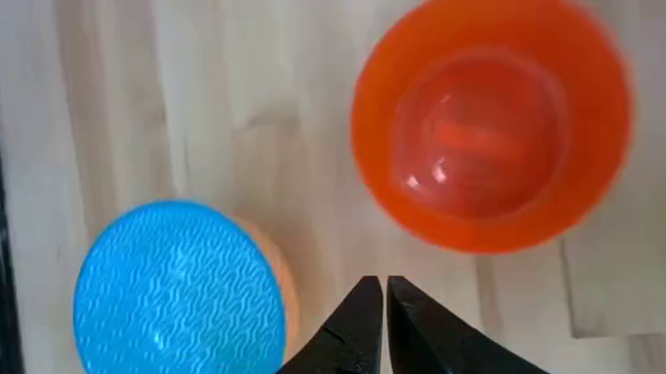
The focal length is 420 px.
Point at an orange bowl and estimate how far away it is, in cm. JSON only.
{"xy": [490, 116], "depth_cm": 21.3}
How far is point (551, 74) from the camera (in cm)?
20.2
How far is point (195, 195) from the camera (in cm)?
25.9
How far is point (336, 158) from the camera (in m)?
0.237
